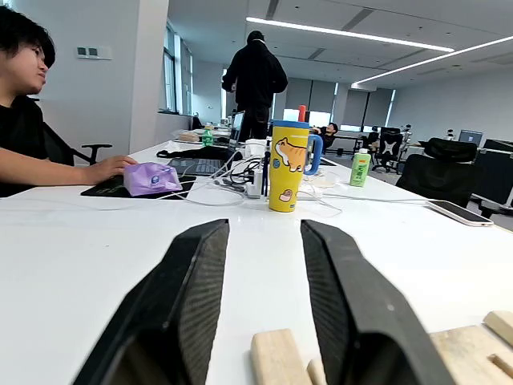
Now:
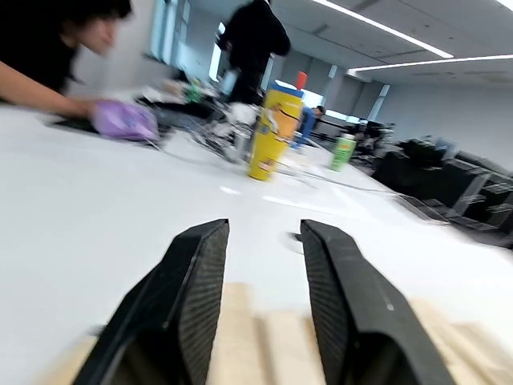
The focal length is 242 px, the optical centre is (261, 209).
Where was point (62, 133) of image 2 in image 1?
[96, 200]
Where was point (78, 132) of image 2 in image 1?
[111, 196]
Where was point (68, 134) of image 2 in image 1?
[101, 200]
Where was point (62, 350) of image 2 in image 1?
out of view
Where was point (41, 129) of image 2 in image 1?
[77, 199]
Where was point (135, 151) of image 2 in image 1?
[161, 205]
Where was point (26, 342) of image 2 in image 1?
out of view
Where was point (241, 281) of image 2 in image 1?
[276, 327]
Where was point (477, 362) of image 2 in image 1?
out of view
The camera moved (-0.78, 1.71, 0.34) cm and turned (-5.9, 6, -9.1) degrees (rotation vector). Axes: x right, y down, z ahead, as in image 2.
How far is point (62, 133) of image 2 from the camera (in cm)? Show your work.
In image 1: (96, 200)
Lens distortion: small
Corrected for the turn = (96, 200) rotated by (5.9, -6, 9.1) degrees = (59, 142)
Disparity in y = 142 − 133 = 9 px, too small to triangulate
Estimated depth ≈ 48.4 cm
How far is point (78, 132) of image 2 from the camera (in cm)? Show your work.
In image 1: (111, 196)
Lens distortion: small
Corrected for the turn = (111, 196) rotated by (5.9, -6, 9.1) degrees = (77, 141)
Disparity in y = 141 − 132 = 9 px, too small to triangulate
Estimated depth ≈ 51.6 cm
